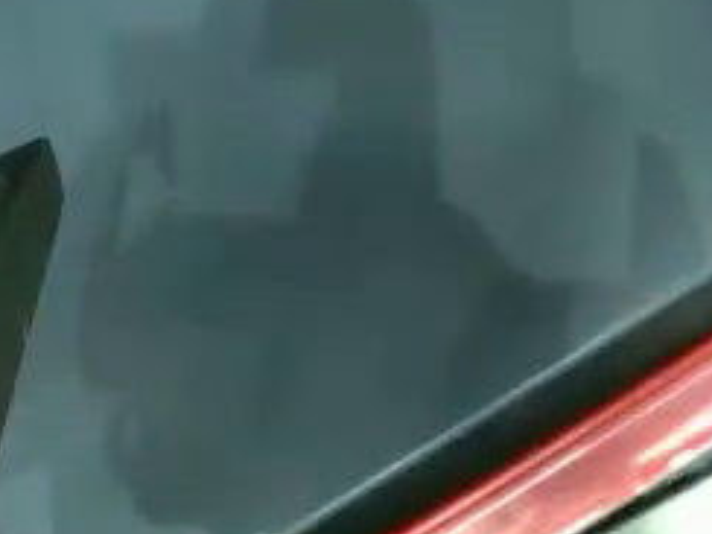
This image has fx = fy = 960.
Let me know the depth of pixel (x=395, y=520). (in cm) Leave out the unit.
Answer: 17.9
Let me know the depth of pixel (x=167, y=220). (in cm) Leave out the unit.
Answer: 19.0
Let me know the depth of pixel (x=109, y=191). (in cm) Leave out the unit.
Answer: 19.2
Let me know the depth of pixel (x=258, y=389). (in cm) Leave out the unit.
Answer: 18.2
